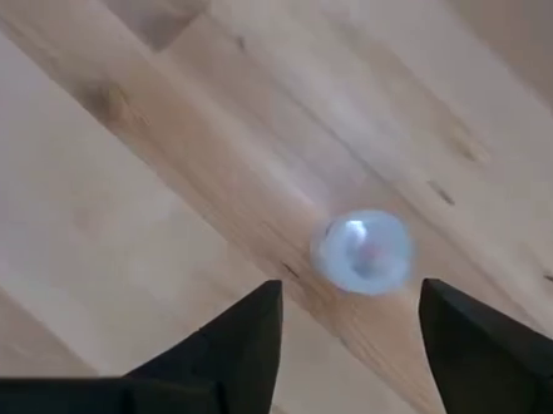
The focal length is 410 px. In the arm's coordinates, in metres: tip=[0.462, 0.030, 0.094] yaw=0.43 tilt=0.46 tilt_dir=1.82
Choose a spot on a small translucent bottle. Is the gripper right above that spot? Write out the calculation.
Small translucent bottle: pixel (361, 269)
Where the gripper would land: (317, 283)
Offset right in the image ≈ 0.010 m
Offset up in the image ≈ 0.008 m
Image right, in the arm's axes = (cos(yaw), sin(yaw)) = (cos(0.43), sin(0.43)) = (0.909, 0.417)
Image up, in the arm's axes = (-sin(yaw), cos(yaw)) = (-0.417, 0.909)
Move = offset right · image right + offset up · image up = 0.010 · (0.909, 0.417) + 0.008 · (-0.417, 0.909) = (0.006, 0.011) m
New position = tip + move = (0.462, 0.030) + (0.006, 0.011) = (0.468, 0.041) m
Distance to move = √(0.006² + 0.011²) = 0.013 m
Lined up (within 0.02 m)? 0.013 < 0.02, so yes
